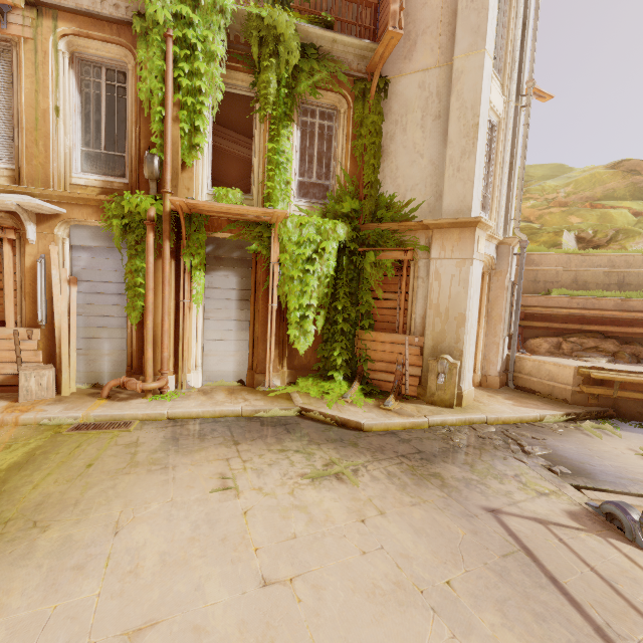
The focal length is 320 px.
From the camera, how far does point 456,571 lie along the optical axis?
10.6 ft

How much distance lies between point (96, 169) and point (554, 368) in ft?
42.5

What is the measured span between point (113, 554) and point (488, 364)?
9883 mm

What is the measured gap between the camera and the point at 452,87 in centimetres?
778

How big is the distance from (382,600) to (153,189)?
8360mm

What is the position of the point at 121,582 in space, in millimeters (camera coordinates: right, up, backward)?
(-1825, -2374, -2928)

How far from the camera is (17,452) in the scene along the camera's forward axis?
16.6 feet

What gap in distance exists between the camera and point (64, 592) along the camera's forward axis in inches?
110

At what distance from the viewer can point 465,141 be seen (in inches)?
304

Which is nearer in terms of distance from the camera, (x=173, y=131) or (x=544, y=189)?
(x=173, y=131)

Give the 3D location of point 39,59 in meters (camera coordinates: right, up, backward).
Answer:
(-6.10, 5.66, -6.96)

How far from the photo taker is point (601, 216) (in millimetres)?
17719

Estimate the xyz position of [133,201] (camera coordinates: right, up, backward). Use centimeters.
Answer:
(-424, 270, -723)

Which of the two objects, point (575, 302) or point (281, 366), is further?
point (575, 302)

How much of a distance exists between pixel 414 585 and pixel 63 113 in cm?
1076

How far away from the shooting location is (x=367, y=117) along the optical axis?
28.3 feet

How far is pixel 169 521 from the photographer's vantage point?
372 cm

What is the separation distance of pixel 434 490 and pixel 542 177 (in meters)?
29.0

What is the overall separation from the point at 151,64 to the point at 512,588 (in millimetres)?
10674

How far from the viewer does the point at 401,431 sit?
665 cm

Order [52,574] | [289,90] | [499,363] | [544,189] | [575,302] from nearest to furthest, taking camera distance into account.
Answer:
[52,574], [289,90], [499,363], [575,302], [544,189]

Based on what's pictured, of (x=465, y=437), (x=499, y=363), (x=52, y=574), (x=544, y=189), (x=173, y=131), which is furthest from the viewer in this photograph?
(x=544, y=189)

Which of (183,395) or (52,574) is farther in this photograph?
(183,395)
